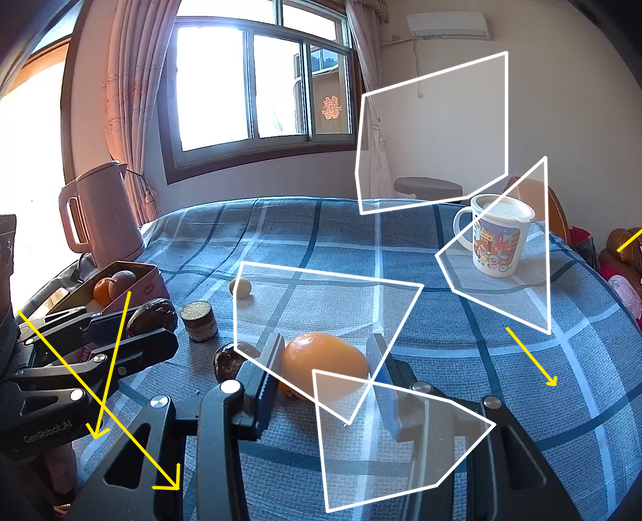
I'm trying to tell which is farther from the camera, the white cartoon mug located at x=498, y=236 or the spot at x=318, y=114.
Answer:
The spot at x=318, y=114.
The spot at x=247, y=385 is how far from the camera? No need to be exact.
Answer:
3 inches.
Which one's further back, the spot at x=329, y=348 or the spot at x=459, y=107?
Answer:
The spot at x=459, y=107.
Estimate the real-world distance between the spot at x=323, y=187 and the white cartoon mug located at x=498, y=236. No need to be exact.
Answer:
70 inches.
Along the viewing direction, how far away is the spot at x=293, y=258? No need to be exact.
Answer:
14 inches.
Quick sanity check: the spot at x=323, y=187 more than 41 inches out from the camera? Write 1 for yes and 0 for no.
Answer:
1
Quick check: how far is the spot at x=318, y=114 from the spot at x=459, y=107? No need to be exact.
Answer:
52 inches.
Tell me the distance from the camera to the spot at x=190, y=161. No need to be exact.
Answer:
43 inches.
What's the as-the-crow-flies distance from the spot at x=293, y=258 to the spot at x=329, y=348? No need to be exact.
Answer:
11 inches.
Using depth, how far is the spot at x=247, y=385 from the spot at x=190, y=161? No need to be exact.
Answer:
56 inches.
